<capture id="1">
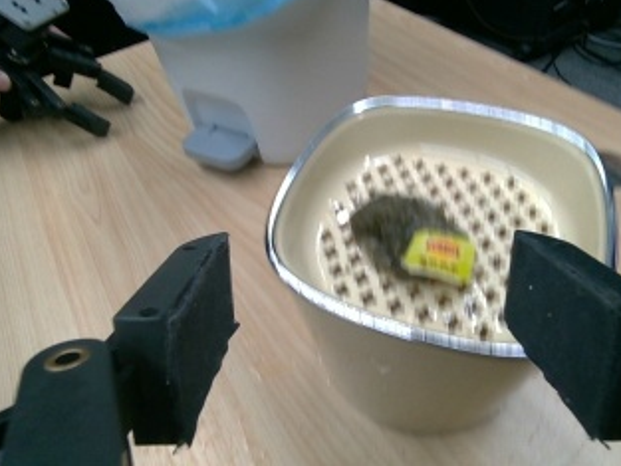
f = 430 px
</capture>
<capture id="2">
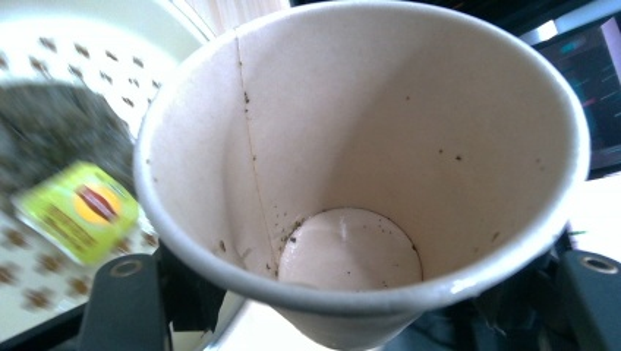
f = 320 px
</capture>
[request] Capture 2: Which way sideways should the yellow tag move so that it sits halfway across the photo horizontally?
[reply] Right
